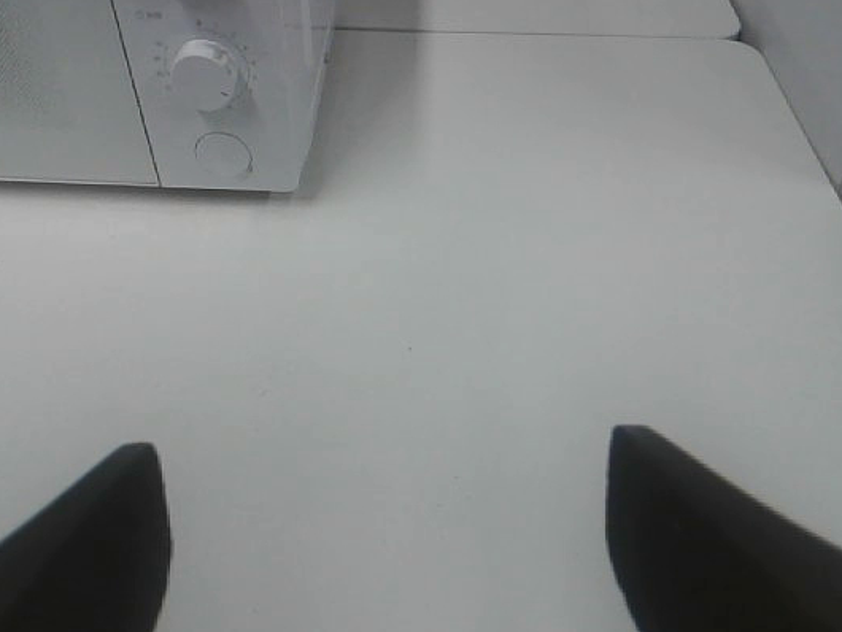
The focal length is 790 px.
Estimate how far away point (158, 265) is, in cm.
49.1
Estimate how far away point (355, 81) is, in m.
0.629
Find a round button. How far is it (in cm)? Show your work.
Pixel: (226, 159)
Endpoints: (196, 155), (251, 155)
Apparent size = 251 - 196 = 55 px
True size: about 3.5 cm
Depth = focal length * true size / apparent size = 790 * 3.5 / 55 = 50.3 cm
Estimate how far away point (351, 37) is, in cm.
67.3
